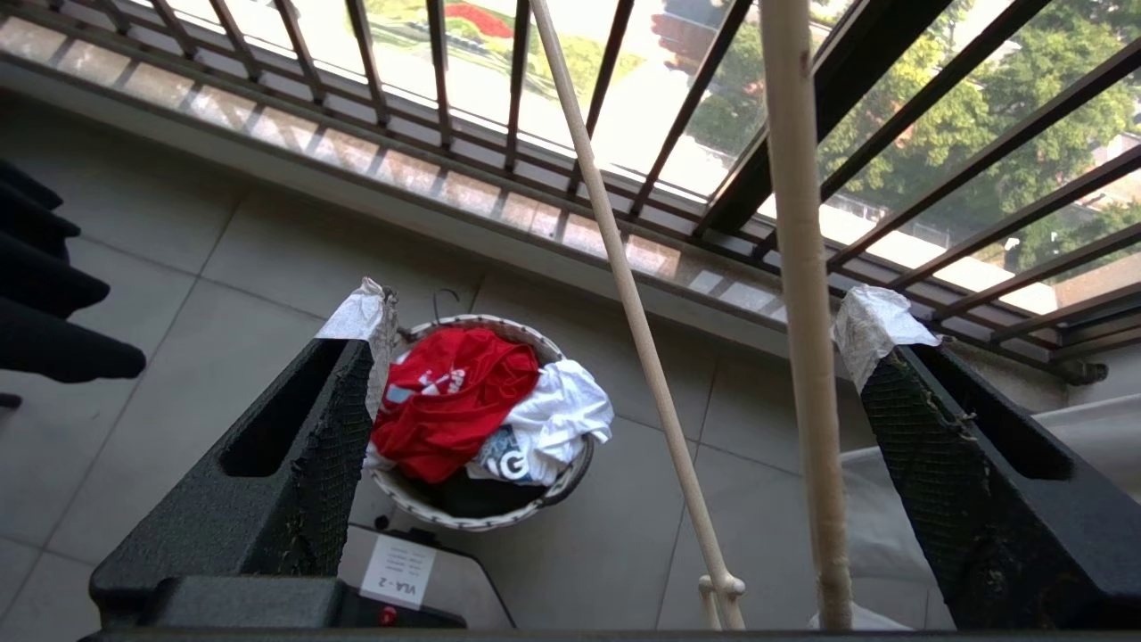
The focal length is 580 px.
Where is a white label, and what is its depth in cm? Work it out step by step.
Location: (396, 571)
Edge pixels: (369, 563), (428, 580)
Size in pixels = sqrt((428 - 369)^2 + (580 - 563)^2) = 61 px
True size: about 10.0 cm
Depth = focal length * true size / size in pixels = 580 * 10.0 / 61 = 95.1 cm
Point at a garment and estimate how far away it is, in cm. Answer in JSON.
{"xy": [449, 392], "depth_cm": 87.8}
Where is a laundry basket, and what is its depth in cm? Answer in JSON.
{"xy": [480, 512], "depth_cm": 93.2}
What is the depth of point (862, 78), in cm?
69.9
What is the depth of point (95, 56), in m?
1.10
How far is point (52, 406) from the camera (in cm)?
117.7
